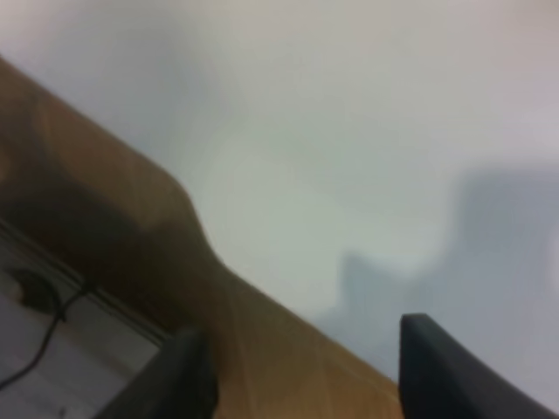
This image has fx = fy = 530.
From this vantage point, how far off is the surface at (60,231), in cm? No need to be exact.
31

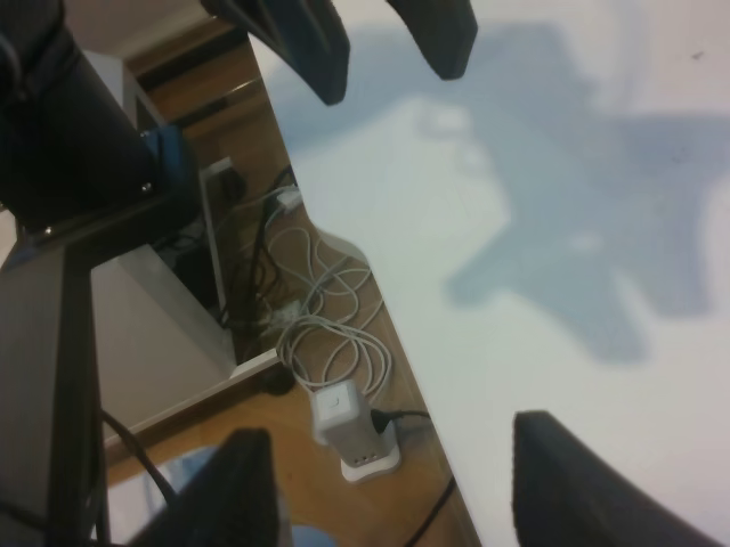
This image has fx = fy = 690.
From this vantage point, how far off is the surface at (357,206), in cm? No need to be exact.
46

